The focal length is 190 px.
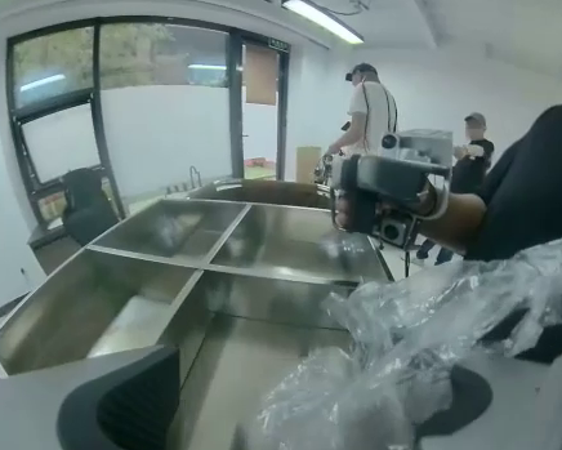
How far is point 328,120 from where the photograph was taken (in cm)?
283.4

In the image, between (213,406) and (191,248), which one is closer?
(213,406)

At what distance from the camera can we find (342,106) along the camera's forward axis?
285.7 centimetres

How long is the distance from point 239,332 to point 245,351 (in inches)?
1.12

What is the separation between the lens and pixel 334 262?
376mm

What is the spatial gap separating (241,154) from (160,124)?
3.409ft

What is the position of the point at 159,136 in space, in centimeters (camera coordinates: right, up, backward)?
(-130.5, 99.0, -188.0)

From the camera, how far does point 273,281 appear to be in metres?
0.200

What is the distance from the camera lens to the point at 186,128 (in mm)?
2036

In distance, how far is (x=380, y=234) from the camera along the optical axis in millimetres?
211

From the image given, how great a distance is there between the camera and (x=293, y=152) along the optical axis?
2.819 meters

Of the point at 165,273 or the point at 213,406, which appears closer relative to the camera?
the point at 213,406

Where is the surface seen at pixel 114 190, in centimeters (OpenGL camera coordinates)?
(-175.7, 42.0, -173.3)

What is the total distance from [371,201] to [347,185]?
2.86 inches

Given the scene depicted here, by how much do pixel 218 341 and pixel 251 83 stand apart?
9.405 ft

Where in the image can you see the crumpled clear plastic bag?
[355,448]

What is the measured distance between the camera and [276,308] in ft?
0.724

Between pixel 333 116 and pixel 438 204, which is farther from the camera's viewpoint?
pixel 333 116
